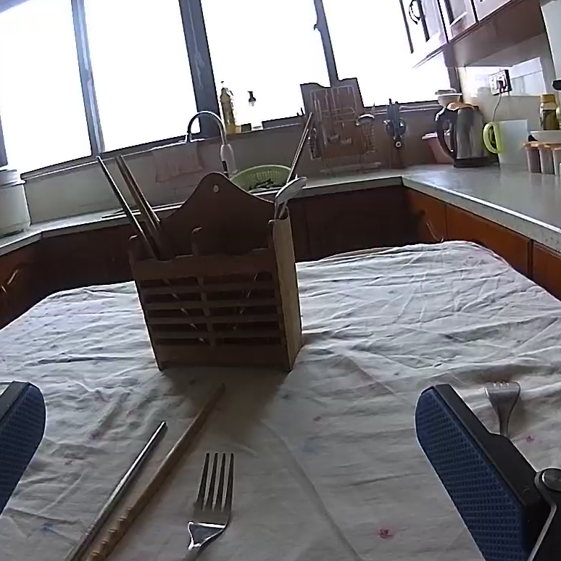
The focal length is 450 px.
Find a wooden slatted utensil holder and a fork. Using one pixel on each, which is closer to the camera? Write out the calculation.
Wooden slatted utensil holder: pixel (212, 306), depth ≈ 41.1 cm
Fork: pixel (212, 508), depth ≈ 23.7 cm
Depths: 23.7 < 41.1
Closer: fork
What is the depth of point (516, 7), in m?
0.854
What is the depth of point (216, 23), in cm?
216.1
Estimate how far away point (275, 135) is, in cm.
201.7
